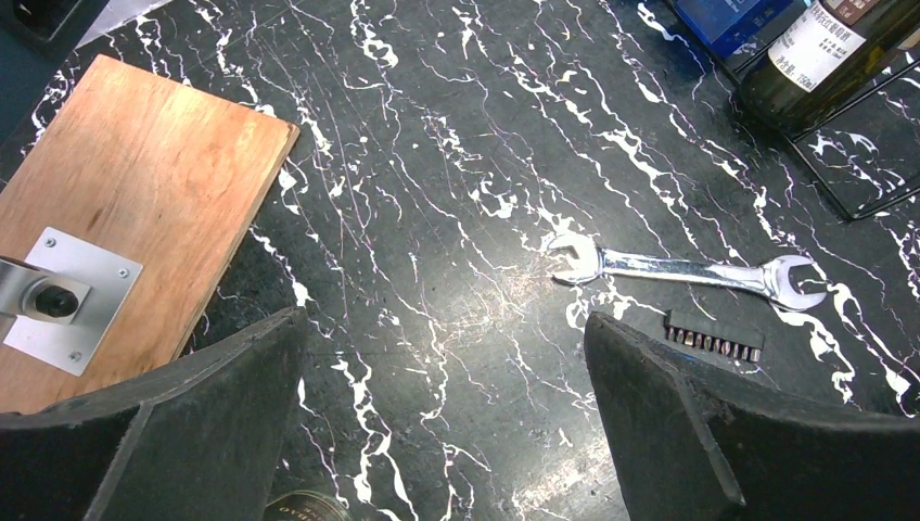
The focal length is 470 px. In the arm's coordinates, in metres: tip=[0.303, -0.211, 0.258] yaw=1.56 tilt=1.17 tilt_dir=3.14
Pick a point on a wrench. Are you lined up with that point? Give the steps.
Wrench: at (596, 261)
Spot straight below the gripper: (452, 374)
Error right in the picture ~ 0.122 m
Error up in the picture ~ 0.093 m
Picture right, in the arm's axes = (cos(yaw), sin(yaw)) = (cos(1.56), sin(1.56)) = (0.011, 1.000)
Picture up, in the arm's axes = (-sin(yaw), cos(yaw)) = (-1.000, 0.011)
Move = error right * picture right + error up * picture up = 0.122 * (0.011, 1.000) + 0.093 * (-1.000, 0.011) = (-0.092, 0.123) m
New position = tip + move = (0.303, -0.211) + (-0.092, 0.123) = (0.211, -0.088) m
Length of the move = sqrt((-0.092)**2 + 0.123**2) = 0.154 m
Lined up (within 0.02 m)? 0.154 >= 0.02, so no
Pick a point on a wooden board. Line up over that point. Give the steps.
Wooden board: at (144, 176)
Spot straight below the gripper: (452, 374)
Error right in the picture ~ -0.279 m
Error up in the picture ~ 0.172 m
Picture right, in the arm's axes = (cos(yaw), sin(yaw)) = (cos(1.56), sin(1.56)) = (0.011, 1.000)
Picture up, in the arm's axes = (-sin(yaw), cos(yaw)) = (-1.000, 0.011)
Move = error right * picture right + error up * picture up = -0.279 * (0.011, 1.000) + 0.172 * (-1.000, 0.011) = (-0.175, -0.277) m
New position = tip + move = (0.303, -0.211) + (-0.175, -0.277) = (0.128, -0.488) m
Length of the move = sqrt((-0.175)**2 + (-0.277)**2) = 0.328 m
Lined up before the move (within 0.02 m)? 0.328 >= 0.02, so no
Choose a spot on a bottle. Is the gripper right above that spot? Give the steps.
Bottle: at (829, 54)
Spot straight below the gripper: (452, 374)
Error right in the picture ~ 0.286 m
Error up in the picture ~ 0.228 m
Picture right, in the arm's axes = (cos(yaw), sin(yaw)) = (cos(1.56), sin(1.56)) = (0.011, 1.000)
Picture up, in the arm's axes = (-sin(yaw), cos(yaw)) = (-1.000, 0.011)
Move = error right * picture right + error up * picture up = 0.286 * (0.011, 1.000) + 0.228 * (-1.000, 0.011) = (-0.225, 0.289) m
New position = tip + move = (0.303, -0.211) + (-0.225, 0.289) = (0.078, 0.078) m
Length of the move = sqrt((-0.225)**2 + 0.289**2) = 0.366 m
Lined up (within 0.02 m)? 0.366 >= 0.02, so no
